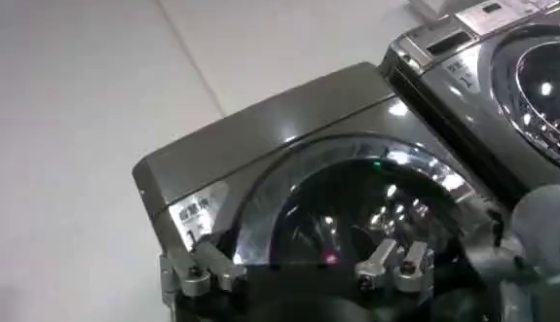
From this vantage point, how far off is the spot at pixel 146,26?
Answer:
I'd say 2.03 metres.
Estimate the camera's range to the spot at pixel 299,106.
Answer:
That's 0.80 metres.
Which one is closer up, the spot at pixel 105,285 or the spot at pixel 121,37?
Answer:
That's the spot at pixel 105,285.
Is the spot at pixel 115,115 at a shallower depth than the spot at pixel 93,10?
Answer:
Yes
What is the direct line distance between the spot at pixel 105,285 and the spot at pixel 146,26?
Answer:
They're about 1.55 metres apart.
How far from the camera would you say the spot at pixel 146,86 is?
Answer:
Looks like 1.79 metres.
